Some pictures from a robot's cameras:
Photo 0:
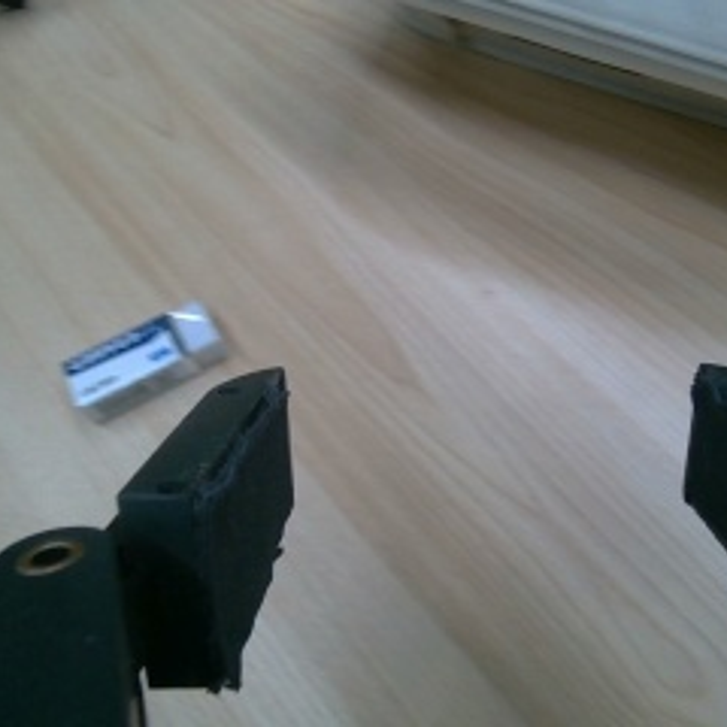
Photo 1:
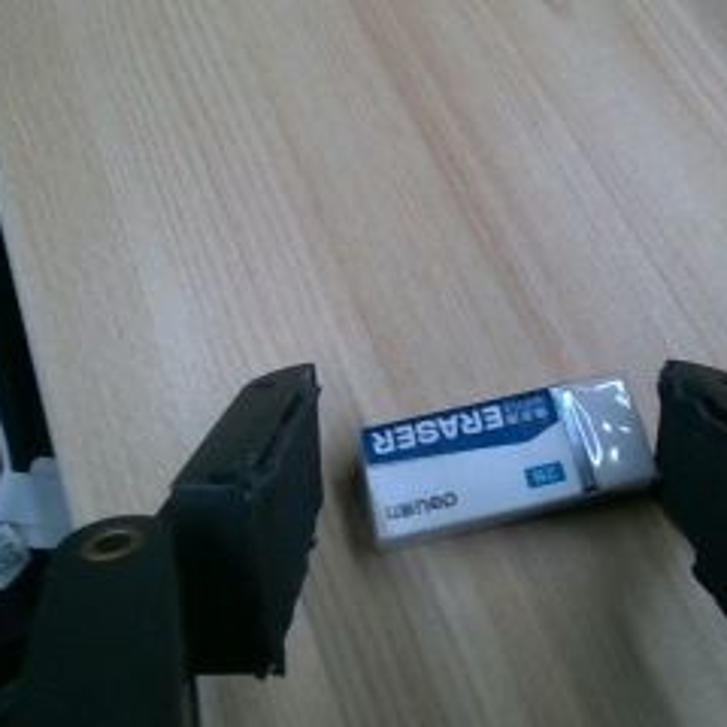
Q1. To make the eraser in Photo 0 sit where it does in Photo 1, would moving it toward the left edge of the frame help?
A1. no

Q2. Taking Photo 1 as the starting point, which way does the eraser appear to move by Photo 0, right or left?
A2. left

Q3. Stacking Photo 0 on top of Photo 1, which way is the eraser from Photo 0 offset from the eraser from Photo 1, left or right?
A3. left

